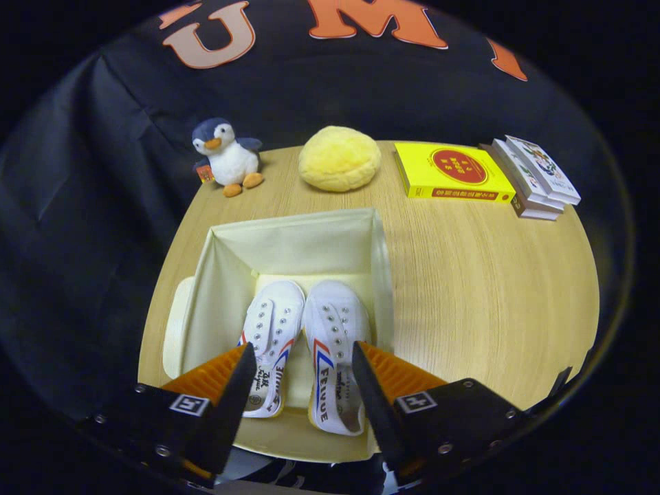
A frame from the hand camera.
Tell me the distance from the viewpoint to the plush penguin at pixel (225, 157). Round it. 42cm
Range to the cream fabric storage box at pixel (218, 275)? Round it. 25cm
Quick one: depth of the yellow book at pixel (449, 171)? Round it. 41cm
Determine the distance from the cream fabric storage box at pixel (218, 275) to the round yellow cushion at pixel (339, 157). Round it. 30cm
